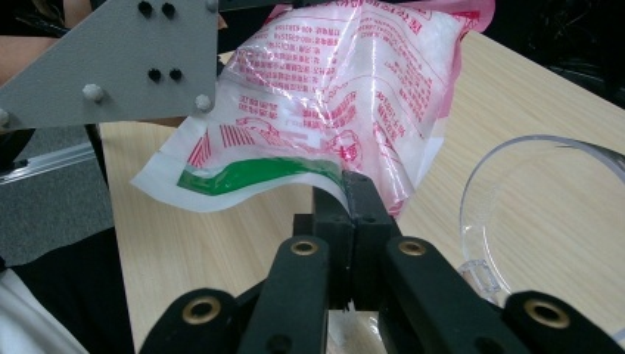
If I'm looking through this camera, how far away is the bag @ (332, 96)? approx. 5.4 inches
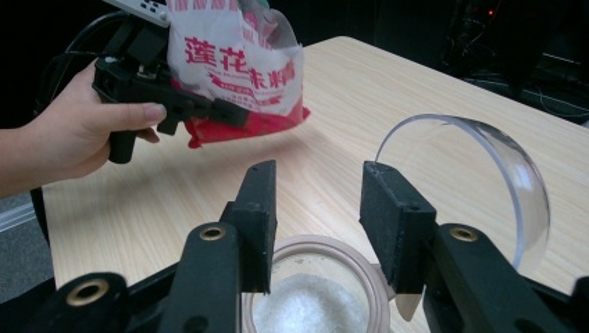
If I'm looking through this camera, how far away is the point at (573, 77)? approx. 62.5 inches
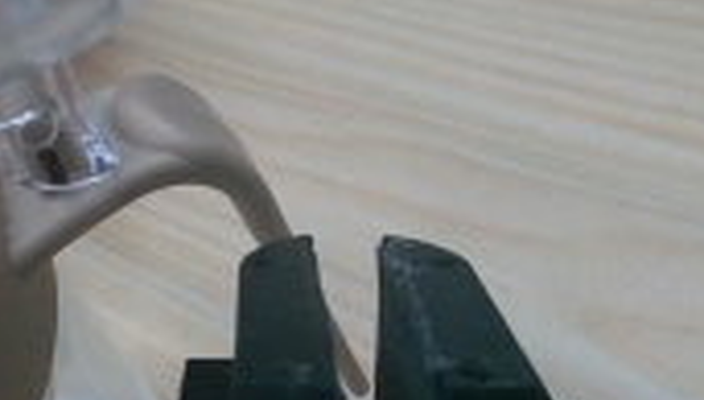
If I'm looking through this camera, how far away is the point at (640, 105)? approx. 8.1 inches
